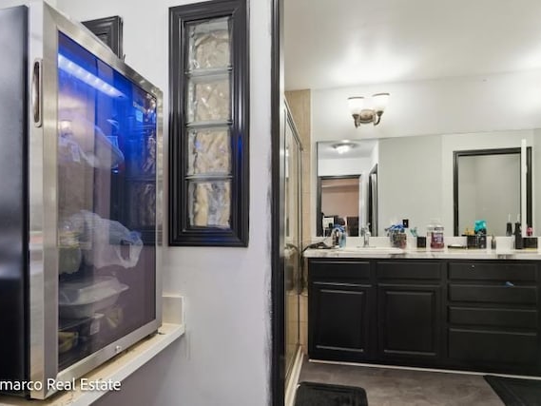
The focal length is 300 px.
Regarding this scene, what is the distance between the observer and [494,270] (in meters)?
2.19

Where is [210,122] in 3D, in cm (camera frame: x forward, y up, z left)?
(117, 31, 23)

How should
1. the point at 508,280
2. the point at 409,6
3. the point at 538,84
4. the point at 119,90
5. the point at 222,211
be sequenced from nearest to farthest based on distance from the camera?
the point at 119,90 → the point at 222,211 → the point at 409,6 → the point at 508,280 → the point at 538,84

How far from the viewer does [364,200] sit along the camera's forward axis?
2865 millimetres

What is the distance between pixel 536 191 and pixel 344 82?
76.8 inches

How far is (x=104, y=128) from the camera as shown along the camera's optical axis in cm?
87

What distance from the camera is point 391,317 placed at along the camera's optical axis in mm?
2316

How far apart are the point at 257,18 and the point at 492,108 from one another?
2.57 metres

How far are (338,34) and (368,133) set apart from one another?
1.09m

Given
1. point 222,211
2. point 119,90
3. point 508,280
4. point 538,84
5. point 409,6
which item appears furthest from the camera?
point 538,84

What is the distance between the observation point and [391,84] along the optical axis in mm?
2842

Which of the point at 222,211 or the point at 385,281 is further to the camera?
the point at 385,281

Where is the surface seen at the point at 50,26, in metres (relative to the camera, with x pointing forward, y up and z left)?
(0.66, 0.38, 0.47)

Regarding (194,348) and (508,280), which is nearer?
(194,348)

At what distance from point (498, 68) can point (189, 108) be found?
2788 mm

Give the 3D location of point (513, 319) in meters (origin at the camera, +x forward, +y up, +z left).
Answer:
(2.17, -0.85, -1.78)

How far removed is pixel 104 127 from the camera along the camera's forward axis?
867 millimetres

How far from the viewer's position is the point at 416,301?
89.9 inches

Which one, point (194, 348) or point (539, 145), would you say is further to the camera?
point (539, 145)

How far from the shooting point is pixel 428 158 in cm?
279

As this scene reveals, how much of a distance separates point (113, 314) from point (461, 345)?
242 cm

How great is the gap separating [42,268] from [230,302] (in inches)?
25.4

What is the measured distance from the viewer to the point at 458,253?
7.46 feet
